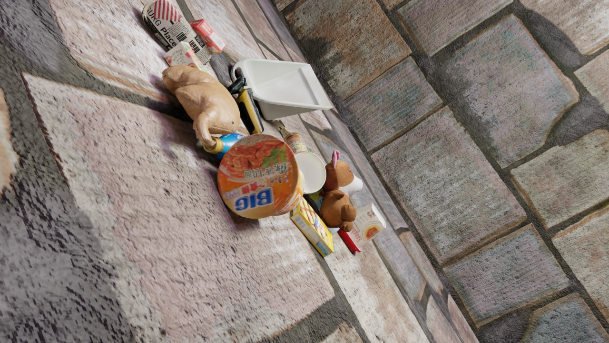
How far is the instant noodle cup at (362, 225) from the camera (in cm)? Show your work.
Endpoints: (345, 244), (379, 212)
Physical size ~ 14.3 cm
Apparent size = sqrt((379 - 345)**2 + (244 - 212)**2) = 47 px
Focal length ~ 440 px
Distance = focal length * physical size / apparent size = 440 * 14.3 / 47 = 133.9 cm
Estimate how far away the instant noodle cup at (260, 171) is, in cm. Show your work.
Endpoints: (217, 177), (303, 177)
Physical size ~ 15.9 cm
Apparent size = 303 - 217 = 86 px
Distance = focal length * physical size / apparent size = 440 * 15.9 / 86 = 81.3 cm
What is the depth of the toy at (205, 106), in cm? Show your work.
Endpoints: (167, 67), (214, 145)
Physical size ~ 16.2 cm
Apparent size = sqrt((214 - 167)**2 + (145 - 67)**2) = 91 px
Distance = focal length * physical size / apparent size = 440 * 16.2 / 91 = 78.3 cm
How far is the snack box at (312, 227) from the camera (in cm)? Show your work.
Endpoints: (295, 206), (333, 252)
Physical size ~ 14.4 cm
Apparent size = sqrt((333 - 295)**2 + (252 - 206)**2) = 60 px
Distance = focal length * physical size / apparent size = 440 * 14.4 / 60 = 105.6 cm
